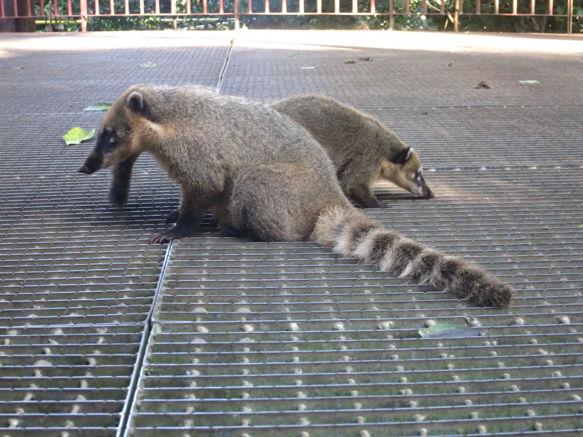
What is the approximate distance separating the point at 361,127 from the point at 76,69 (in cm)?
401

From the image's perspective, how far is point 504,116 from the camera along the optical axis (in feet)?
17.7

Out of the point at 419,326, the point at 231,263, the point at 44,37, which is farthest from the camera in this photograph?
the point at 44,37

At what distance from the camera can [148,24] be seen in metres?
15.9

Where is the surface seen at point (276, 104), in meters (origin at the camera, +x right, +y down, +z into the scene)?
(-0.10, -0.73, 4.40)

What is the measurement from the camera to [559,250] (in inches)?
118

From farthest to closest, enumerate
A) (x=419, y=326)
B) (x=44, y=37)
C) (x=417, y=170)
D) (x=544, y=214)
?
(x=44, y=37), (x=417, y=170), (x=544, y=214), (x=419, y=326)

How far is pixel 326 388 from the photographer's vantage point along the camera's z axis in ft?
6.48

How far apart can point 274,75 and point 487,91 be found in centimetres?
204

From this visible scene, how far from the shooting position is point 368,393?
1.96 meters

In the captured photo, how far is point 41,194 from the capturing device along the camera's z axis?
365 centimetres

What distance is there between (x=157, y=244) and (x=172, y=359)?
1.06m

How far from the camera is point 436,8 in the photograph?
13.9 meters

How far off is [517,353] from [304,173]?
1.53 meters

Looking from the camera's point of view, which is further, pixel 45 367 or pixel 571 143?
pixel 571 143

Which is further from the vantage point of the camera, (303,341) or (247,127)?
(247,127)

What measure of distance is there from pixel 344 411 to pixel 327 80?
17.3 feet

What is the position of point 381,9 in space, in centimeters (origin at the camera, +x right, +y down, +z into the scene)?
(198, -462, 1523)

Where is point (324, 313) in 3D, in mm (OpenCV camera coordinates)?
(116, 332, 2402)

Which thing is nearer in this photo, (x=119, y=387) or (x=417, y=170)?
(x=119, y=387)

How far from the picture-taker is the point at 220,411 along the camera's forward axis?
1.87m

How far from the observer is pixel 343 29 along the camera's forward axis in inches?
621

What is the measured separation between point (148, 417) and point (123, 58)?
6.76 meters
